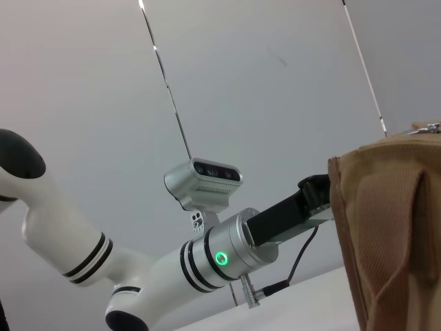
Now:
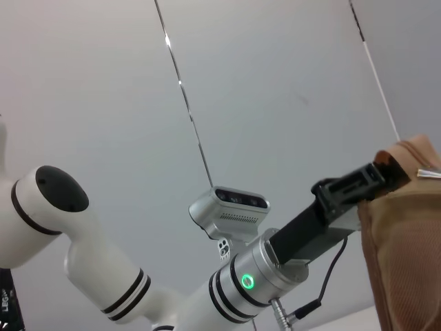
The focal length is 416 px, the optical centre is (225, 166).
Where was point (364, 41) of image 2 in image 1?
[345, 5]
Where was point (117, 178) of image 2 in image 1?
[91, 148]
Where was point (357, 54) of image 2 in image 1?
[337, 19]
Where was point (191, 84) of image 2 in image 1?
[167, 49]
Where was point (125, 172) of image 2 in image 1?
[99, 141]
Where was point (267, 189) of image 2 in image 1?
[245, 157]
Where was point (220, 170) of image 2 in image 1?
[198, 139]
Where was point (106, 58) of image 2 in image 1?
[76, 21]
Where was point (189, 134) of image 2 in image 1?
[166, 102]
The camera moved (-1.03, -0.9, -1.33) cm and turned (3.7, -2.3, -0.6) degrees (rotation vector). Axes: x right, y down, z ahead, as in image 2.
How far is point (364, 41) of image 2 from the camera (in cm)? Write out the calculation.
In image 1: (345, 5)
Lens distortion: small
With the camera's turn undone = (345, 5) rotated by (-3.7, 2.3, 0.6) degrees = (362, 35)
Shift in y = 35 - 41 = -6 px, too small to triangulate
Depth by eye ≈ 87.5 cm
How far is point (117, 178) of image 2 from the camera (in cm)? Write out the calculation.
In image 1: (91, 148)
Lens distortion: small
With the camera's turn undone = (91, 148) rotated by (-3.7, 2.3, 0.6) degrees = (109, 174)
Shift in x = 109 - 117 = -8 px, too small to triangulate
Depth by eye ≈ 78.0 cm
